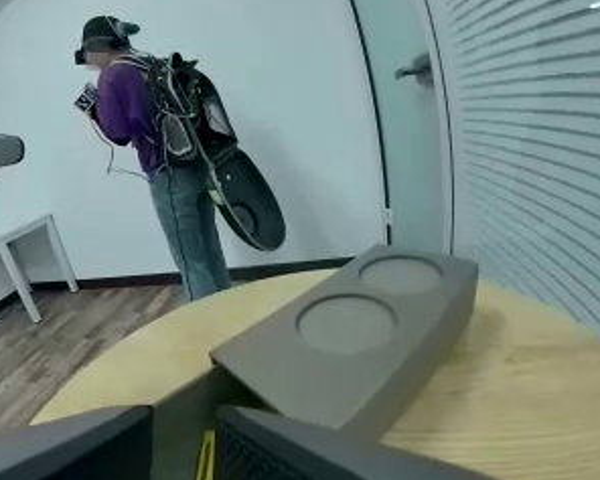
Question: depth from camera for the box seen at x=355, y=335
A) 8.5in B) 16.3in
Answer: A)

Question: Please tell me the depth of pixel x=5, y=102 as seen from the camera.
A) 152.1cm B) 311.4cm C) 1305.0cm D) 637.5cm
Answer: A)

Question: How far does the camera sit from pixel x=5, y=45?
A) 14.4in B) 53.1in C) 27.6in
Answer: B)

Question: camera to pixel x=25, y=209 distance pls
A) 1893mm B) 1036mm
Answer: A)

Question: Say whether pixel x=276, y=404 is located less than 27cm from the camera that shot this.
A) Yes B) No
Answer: A)

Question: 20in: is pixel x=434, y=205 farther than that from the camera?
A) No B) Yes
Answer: B)

